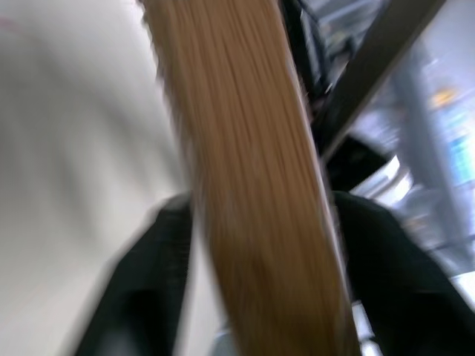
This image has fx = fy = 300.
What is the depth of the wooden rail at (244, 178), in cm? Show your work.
Real size ≈ 3.0 cm
Edge pixels: (193, 193), (317, 159)
Size in pixels = √((317 − 193)² + (193 − 159)²) = 129 px
Distance from the camera = focal length × real size / size in pixels = 300 × 3.0 / 129 = 7.0 cm
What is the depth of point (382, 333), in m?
0.066
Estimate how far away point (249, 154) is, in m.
0.066
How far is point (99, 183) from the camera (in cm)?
17.9
